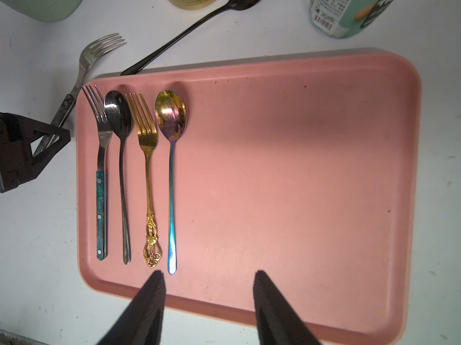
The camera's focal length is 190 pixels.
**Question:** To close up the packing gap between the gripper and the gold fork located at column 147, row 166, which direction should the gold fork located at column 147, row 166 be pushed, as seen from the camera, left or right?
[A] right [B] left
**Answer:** A

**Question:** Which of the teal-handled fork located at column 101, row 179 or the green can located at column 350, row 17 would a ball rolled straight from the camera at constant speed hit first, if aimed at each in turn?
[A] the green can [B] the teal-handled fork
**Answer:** A

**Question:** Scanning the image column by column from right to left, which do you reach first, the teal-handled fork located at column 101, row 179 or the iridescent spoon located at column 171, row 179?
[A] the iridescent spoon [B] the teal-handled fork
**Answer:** A

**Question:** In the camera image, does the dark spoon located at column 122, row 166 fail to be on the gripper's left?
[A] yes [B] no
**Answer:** B

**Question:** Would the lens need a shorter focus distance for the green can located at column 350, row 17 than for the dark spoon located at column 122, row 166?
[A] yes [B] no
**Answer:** A

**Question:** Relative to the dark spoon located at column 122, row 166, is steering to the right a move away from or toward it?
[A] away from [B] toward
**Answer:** A

